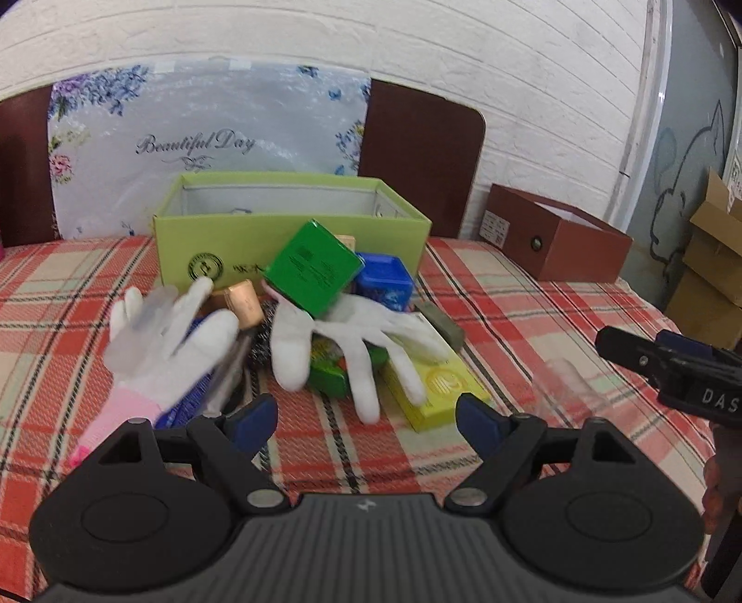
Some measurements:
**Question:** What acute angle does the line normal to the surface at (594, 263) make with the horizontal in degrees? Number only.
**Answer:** 0

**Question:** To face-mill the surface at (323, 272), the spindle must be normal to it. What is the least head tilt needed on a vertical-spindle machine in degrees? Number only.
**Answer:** 49

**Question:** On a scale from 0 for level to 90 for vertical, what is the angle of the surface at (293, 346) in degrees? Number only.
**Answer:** 11

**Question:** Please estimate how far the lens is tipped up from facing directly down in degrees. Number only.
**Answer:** 58

